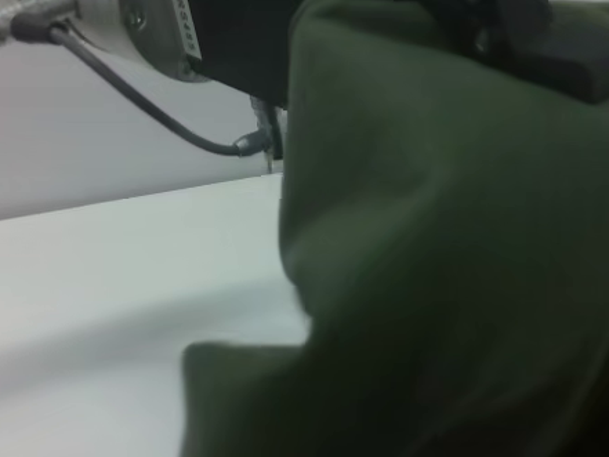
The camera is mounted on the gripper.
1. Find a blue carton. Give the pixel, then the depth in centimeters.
can't see any blue carton
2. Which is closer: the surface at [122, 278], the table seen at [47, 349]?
table seen at [47, 349]
